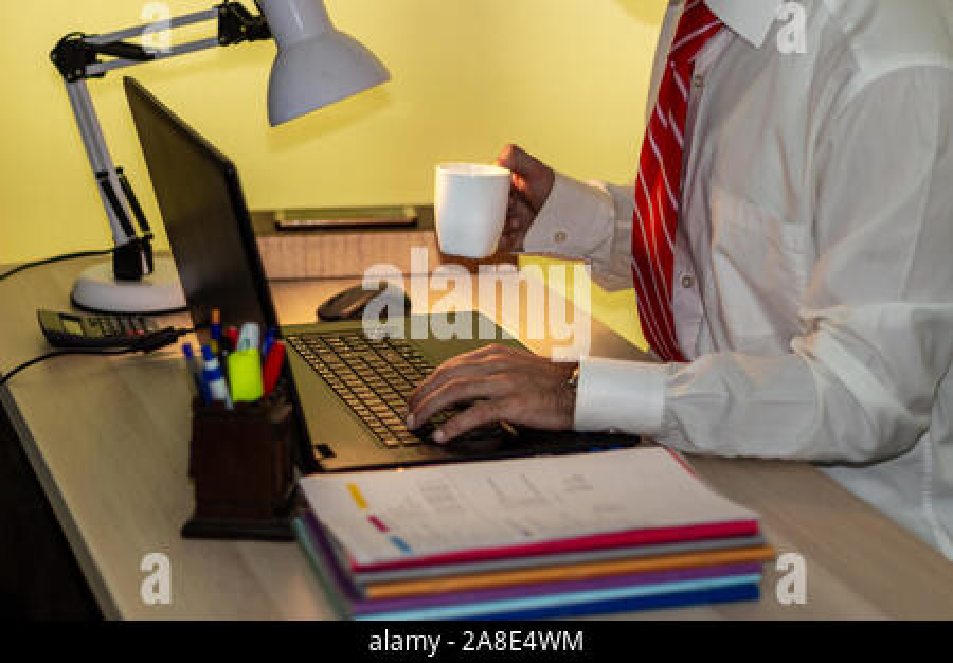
Give your best guess for how wide the pen holder is. I need it in m. -> ~0.08 m
How wide do my fingers need to spread to hold the shirt cuff at (621, 397)? I need it in m. -> ~0.07 m
How wide do my fingers need to spread to hold the white ceramic cup? I need it in m. -> ~0.09 m
